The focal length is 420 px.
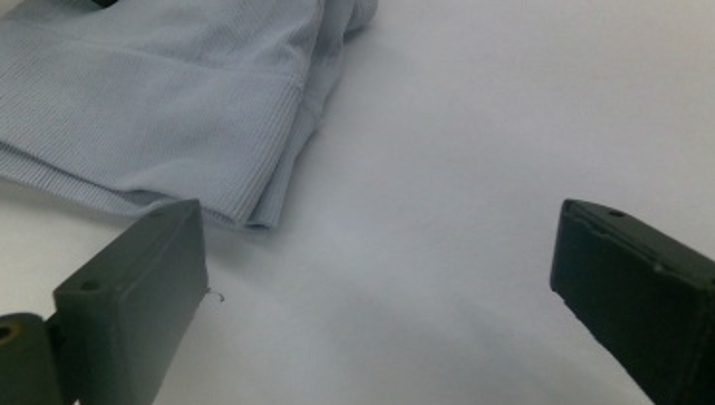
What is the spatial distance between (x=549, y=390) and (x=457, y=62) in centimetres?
14.4

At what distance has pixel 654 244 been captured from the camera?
7.6 centimetres

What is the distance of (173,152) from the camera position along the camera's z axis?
0.15m

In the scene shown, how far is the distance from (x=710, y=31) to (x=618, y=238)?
0.20 meters

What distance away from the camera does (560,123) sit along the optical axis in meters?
0.18

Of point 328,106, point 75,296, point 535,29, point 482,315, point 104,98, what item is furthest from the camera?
point 535,29

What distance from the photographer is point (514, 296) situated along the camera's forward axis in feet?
0.45

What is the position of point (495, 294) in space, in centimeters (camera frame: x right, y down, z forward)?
(4.5, 3.0, 13.8)

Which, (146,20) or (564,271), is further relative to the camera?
(146,20)

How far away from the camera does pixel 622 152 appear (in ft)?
0.55

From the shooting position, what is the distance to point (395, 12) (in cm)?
22.4

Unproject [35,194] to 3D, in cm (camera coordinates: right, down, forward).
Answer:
(-13.2, -0.3, 16.4)

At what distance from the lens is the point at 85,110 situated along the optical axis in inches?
6.17

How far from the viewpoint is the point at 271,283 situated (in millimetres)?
142

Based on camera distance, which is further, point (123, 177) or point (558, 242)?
point (123, 177)

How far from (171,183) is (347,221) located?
63 mm

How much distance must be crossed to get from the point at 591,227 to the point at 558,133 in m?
0.10

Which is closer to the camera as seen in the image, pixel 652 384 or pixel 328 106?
pixel 652 384

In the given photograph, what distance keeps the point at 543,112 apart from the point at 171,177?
0.500ft

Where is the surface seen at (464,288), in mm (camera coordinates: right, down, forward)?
(35, 28, 139)

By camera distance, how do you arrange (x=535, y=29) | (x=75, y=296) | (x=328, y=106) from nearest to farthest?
1. (x=75, y=296)
2. (x=328, y=106)
3. (x=535, y=29)

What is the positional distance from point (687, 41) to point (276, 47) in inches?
7.72

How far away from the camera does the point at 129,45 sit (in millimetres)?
165
